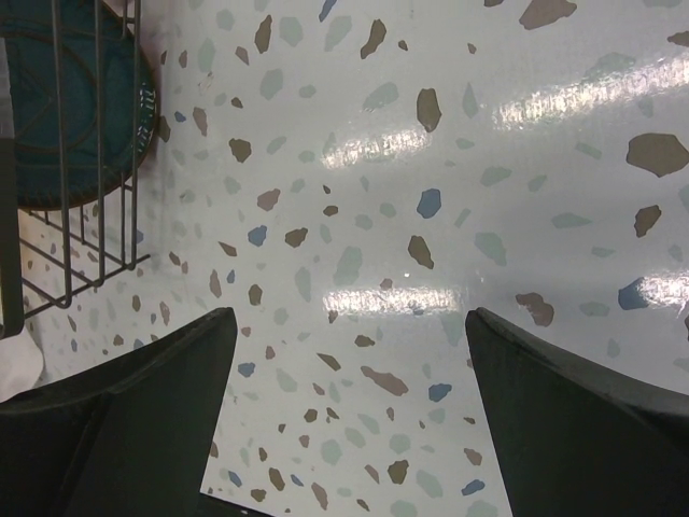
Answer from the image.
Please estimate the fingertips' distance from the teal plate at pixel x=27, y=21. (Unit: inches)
Looks like 10 inches.
